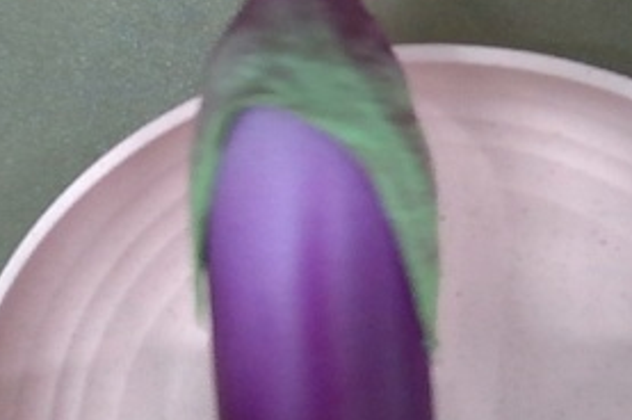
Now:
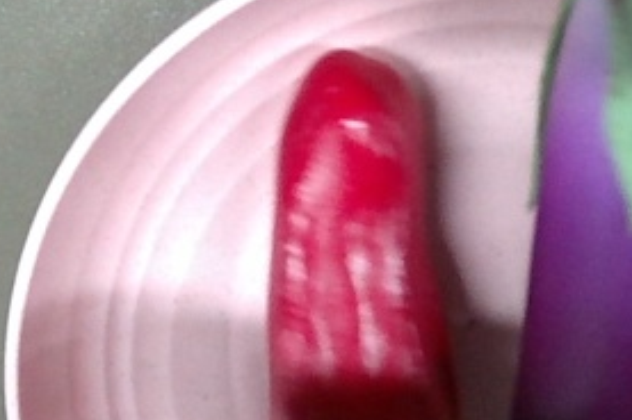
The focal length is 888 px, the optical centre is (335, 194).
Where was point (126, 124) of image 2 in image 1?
[39, 270]
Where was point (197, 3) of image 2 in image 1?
[107, 147]
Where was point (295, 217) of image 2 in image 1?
moved
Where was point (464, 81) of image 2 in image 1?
hidden
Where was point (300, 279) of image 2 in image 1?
moved
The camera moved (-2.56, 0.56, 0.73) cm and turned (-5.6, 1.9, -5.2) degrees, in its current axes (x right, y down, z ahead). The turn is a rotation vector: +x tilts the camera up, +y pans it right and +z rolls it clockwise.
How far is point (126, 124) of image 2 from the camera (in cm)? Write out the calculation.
In image 1: (39, 270)
Lens distortion: small
With the camera's turn undone = (39, 270) rotated by (5.6, -1.9, 5.2) degrees = (5, 155)
Disparity in x = 5 - 126 = -121 px
Pixels from centre = 5 - 335 = -330 px
Depth = (focal length * move right - pixels from centre * move ahead) / disparity = (888 * (-2.56) - (-330) * 0.73) / (-121) = (-2273.28 - (-240.9)) / (-121) = -2032.38 / (-121) = 16.8 cm
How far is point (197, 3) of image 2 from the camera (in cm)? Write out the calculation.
In image 1: (107, 147)
Lens distortion: small
With the camera's turn undone = (107, 147) rotated by (5.6, -1.9, 5.2) degrees = (82, 36)
Disparity in x = 82 - 197 = -115 px
Pixels from centre = 82 - 335 = -253 px
Depth = (focal length * move right - pixels from centre * move ahead) / disparity = (888 * (-2.56) - (-253) * 0.73) / (-115) = (-2273.28 - (-184.69)) / (-115) = -2088.59 / (-115) = 18.2 cm
